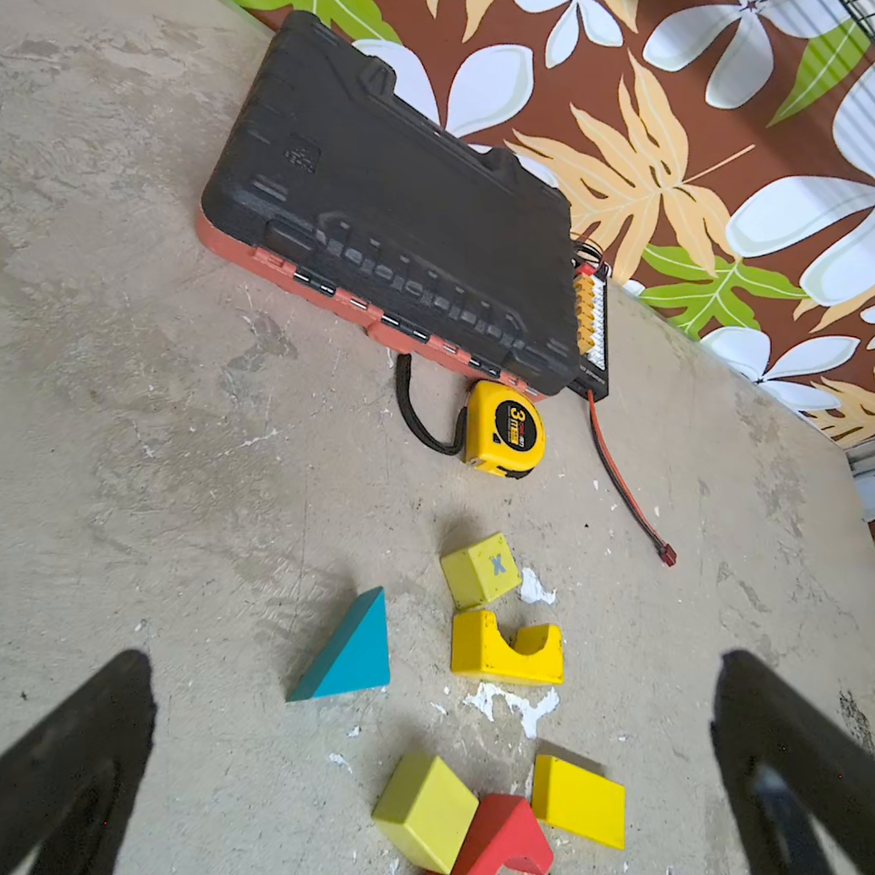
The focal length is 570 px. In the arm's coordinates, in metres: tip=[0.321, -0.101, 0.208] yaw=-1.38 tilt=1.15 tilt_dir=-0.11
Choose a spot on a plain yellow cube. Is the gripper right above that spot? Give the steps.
Plain yellow cube: at (423, 811)
Where the gripper would land: (152, 743)
Offset right in the image ≈ 0.110 m
Offset up in the image ≈ -0.023 m
Image right, in the arm's axes = (cos(yaw), sin(yaw)) = (cos(-1.38), sin(-1.38)) = (0.190, -0.982)
Image up, in the arm's axes = (-sin(yaw), cos(yaw)) = (0.982, 0.190)
Move = offset right × image right + offset up × image up = 0.110 × (0.190, -0.982) + (-0.023) × (0.982, 0.190) = (-0.002, -0.112) m
New position = tip + move = (0.321, -0.101) + (-0.002, -0.112) = (0.319, -0.213) m
Distance to move = √((-0.002)² + (-0.112)²) = 0.112 m
Lined up (within 0.02 m)? 0.112 ≥ 0.02, so no
